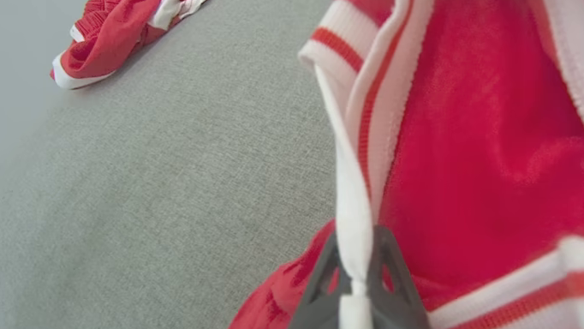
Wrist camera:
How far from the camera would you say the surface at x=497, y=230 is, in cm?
approximately 12.5 centimeters

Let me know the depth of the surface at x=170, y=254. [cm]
approximately 22.8 centimeters

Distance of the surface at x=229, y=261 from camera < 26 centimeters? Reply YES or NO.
YES

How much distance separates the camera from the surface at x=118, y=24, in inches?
approximately 16.0 inches

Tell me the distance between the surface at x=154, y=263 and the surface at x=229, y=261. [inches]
approximately 2.0 inches

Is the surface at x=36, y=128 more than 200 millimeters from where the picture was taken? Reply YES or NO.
YES

